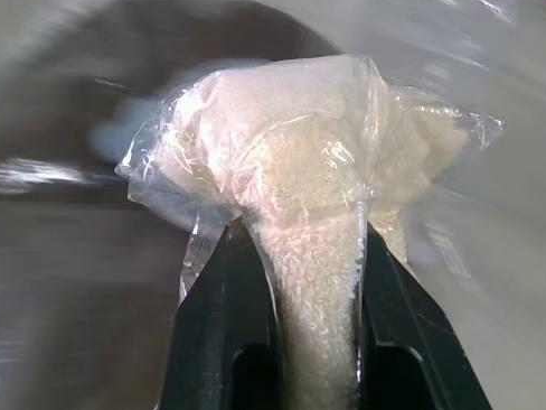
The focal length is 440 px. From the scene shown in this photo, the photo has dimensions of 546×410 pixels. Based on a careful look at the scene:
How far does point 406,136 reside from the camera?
4.02 inches

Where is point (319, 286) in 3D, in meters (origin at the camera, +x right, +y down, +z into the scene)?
(0.007, 0.012, 0.067)

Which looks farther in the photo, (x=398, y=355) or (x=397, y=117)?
(x=397, y=117)

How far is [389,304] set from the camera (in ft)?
0.204

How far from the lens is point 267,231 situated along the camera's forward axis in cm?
7.5

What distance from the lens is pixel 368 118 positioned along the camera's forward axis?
9.2cm

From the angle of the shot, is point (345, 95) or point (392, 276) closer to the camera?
point (392, 276)

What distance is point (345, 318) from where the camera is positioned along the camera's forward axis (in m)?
0.064

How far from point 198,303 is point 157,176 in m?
0.050

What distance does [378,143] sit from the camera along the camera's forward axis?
0.092 meters

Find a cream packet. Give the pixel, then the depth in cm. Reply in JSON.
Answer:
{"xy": [312, 156], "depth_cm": 8.1}

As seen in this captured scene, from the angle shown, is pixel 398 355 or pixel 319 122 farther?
pixel 319 122

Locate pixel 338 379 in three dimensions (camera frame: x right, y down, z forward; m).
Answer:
(0.009, 0.024, 0.062)

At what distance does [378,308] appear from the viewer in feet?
0.202

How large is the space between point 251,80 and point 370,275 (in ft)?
0.179

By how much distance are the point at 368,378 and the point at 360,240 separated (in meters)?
0.021

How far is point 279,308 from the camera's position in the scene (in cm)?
6.6
